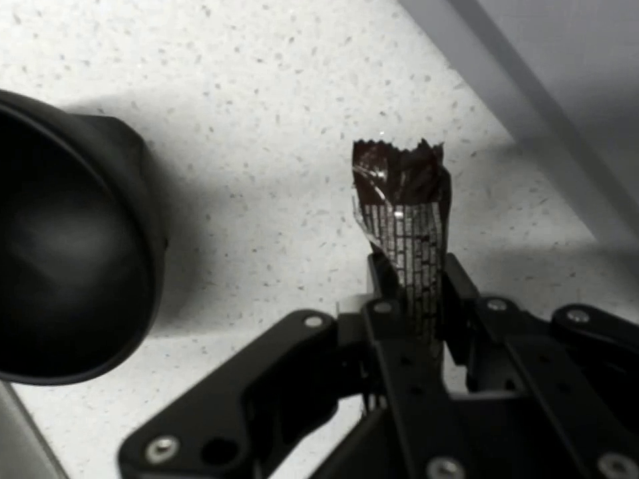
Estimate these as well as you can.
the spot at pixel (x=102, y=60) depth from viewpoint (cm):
20
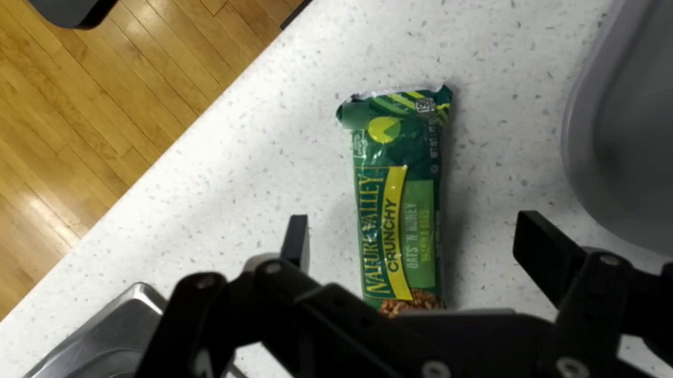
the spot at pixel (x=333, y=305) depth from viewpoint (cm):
9
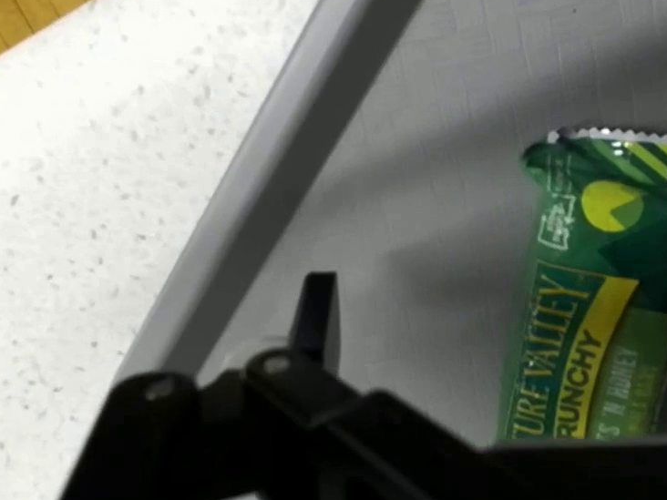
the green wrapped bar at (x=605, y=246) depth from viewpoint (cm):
16
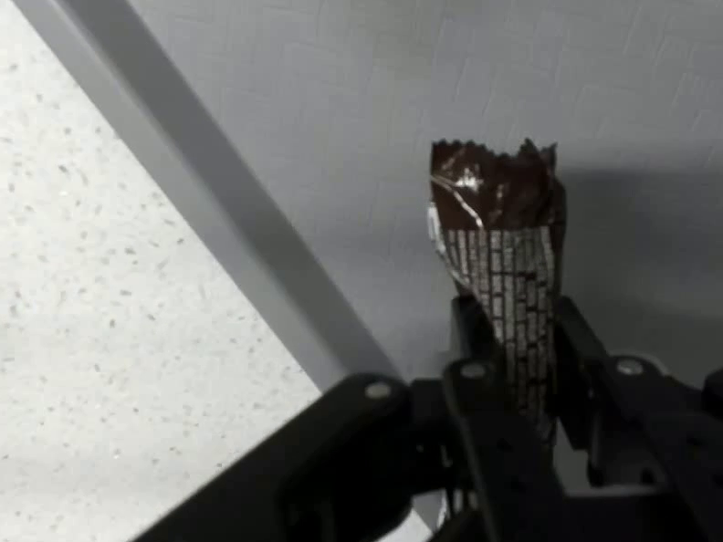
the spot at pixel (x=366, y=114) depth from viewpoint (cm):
19
